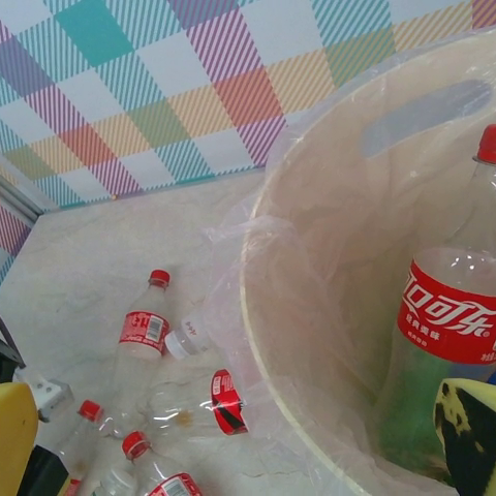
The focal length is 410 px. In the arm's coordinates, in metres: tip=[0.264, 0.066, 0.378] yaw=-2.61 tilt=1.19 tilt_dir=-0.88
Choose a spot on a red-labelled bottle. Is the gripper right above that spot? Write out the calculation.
Red-labelled bottle: at (465, 310)
Spot straight below the gripper: (315, 469)
Error right in the picture ≈ 0.080 m
Error up in the picture ≈ 0.084 m
Picture right, in the arm's axes = (cos(yaw), sin(yaw)) = (cos(-2.61), sin(-2.61)) = (-0.862, -0.507)
Picture up, in the arm's axes = (-sin(yaw), cos(yaw)) = (0.507, -0.862)
Move = error right × picture right + error up × picture up = 0.080 × (-0.862, -0.507) + 0.084 × (0.507, -0.862) = (-0.026, -0.113) m
New position = tip + move = (0.264, 0.066) + (-0.026, -0.113) = (0.238, -0.047) m
Distance to move = √((-0.026)² + (-0.113)²) = 0.116 m
Lined up (within 0.02 m)? 0.116 ≥ 0.02, so no
